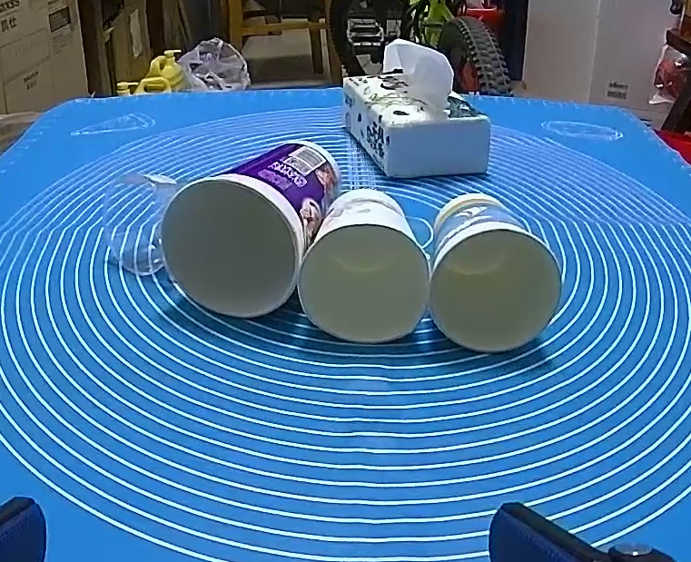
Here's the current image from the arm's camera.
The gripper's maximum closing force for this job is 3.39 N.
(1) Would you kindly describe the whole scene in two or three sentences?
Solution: Three open paper containers lie on their sides on a blue mat printed with white concentric rings, with a clear plastic item beside them. A tissue box stands behind them, and parts of a gripper show at the bottom edge. The background is cluttered with cardboard boxes, yellow containers, a plastic bag and a wheel.
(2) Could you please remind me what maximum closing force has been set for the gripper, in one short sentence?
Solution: The maximum closing force is set to 3.39 N.
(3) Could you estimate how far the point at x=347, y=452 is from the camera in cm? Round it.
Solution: 29 centimeters
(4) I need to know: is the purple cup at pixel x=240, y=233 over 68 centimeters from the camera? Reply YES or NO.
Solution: NO
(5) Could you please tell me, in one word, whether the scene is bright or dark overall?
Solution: Bright
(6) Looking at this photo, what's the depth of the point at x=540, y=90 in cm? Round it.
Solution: 193 centimeters
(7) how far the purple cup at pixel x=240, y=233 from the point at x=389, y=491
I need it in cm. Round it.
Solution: 15 centimeters
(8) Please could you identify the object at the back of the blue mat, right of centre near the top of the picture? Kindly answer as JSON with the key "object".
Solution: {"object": "tissue box"}
